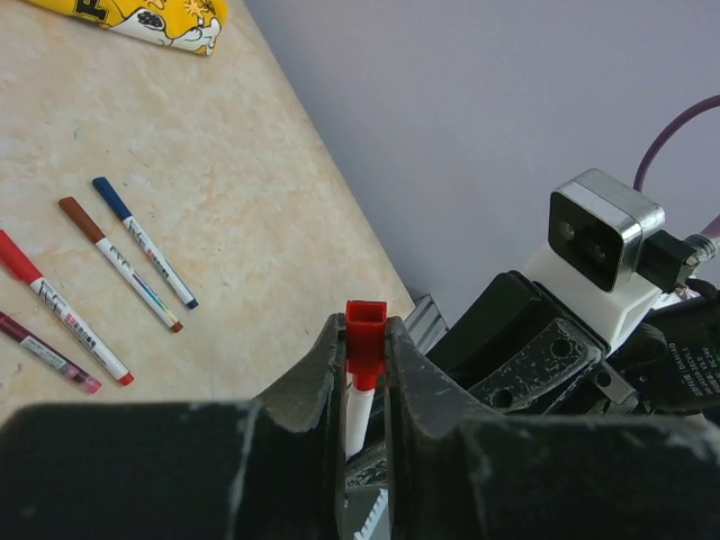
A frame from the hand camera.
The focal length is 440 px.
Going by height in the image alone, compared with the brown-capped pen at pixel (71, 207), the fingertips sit lower.
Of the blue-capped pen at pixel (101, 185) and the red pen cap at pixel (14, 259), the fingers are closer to the red pen cap.
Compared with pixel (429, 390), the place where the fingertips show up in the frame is higher.
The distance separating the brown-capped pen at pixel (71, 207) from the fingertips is 13 in.
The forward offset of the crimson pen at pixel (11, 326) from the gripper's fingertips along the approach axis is 3 in.
